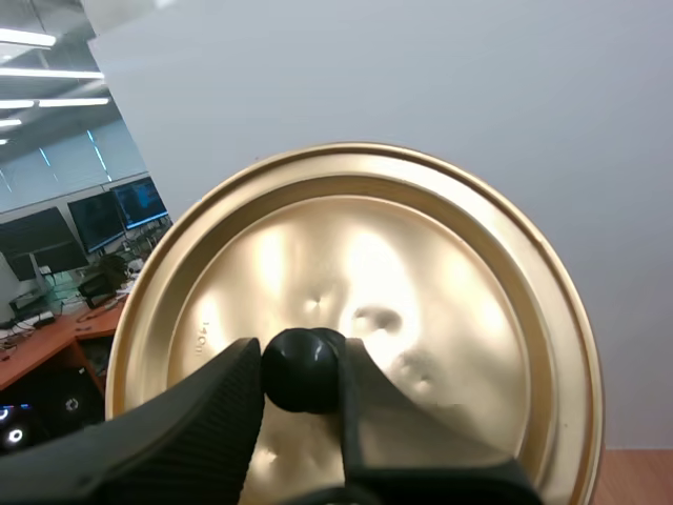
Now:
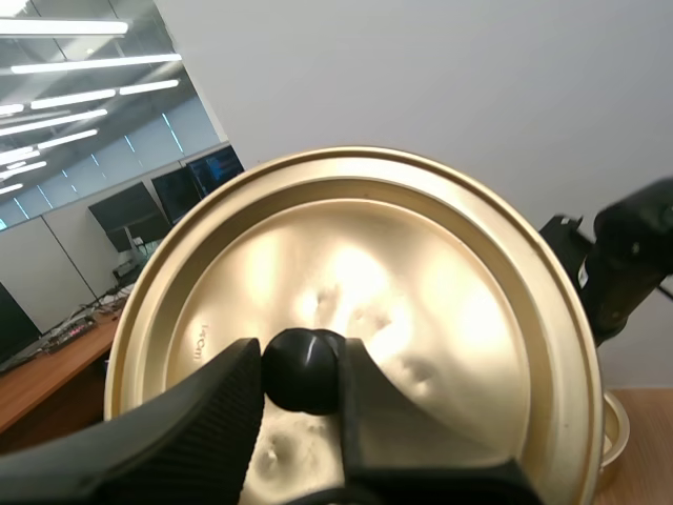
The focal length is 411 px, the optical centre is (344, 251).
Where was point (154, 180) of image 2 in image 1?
[70, 204]
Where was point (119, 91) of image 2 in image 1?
[38, 102]
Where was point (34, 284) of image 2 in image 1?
out of view
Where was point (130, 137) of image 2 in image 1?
[47, 151]
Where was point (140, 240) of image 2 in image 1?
[47, 269]
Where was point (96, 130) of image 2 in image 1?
[5, 140]
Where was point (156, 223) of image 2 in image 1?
[68, 251]
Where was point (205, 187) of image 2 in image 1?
[129, 215]
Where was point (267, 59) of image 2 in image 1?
[206, 123]
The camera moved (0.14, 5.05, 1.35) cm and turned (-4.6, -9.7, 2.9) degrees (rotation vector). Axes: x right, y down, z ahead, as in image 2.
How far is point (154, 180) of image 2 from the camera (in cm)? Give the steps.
Same point in image 1: (70, 204)
Lens distortion: small
Corrected for the turn = (70, 204) rotated by (4.6, 9.7, -2.9) degrees = (156, 187)
Parallax in y = 187 - 180 = 7 px, too small to triangulate
Depth ≈ 299.3 cm
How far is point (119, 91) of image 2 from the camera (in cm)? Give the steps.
Same point in image 1: (38, 102)
Lens distortion: small
Corrected for the turn = (38, 102) rotated by (4.6, 9.7, -2.9) degrees = (121, 94)
Parallax in y = 94 - 91 = 3 px, too small to triangulate
Depth ≈ 398.7 cm
